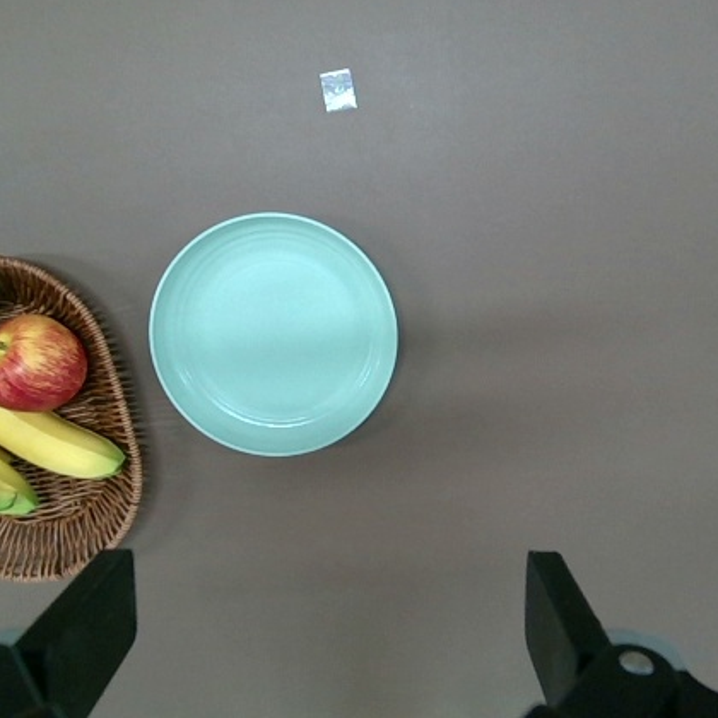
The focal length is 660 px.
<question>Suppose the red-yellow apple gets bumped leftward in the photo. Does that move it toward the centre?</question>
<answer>no</answer>
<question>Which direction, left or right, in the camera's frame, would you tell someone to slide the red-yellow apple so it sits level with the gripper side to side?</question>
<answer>right</answer>
